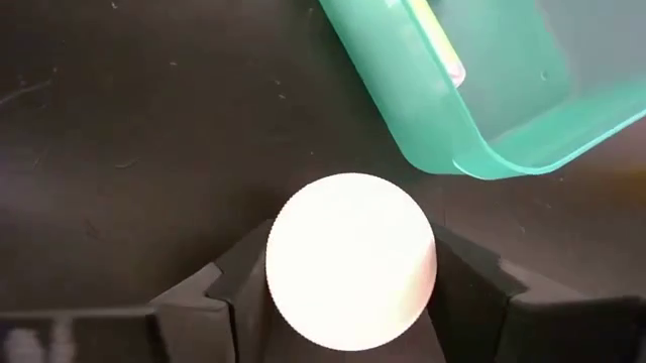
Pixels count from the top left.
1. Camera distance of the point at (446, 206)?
The camera is 0.166 meters from the point at (446, 206).
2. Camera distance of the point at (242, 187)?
The camera is 0.152 meters from the point at (242, 187).
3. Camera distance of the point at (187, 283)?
The camera is 0.066 meters from the point at (187, 283).
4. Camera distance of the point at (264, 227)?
The camera is 0.098 meters from the point at (264, 227).
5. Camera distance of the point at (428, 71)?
The camera is 0.111 meters from the point at (428, 71).
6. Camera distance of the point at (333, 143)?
The camera is 0.161 meters from the point at (333, 143).
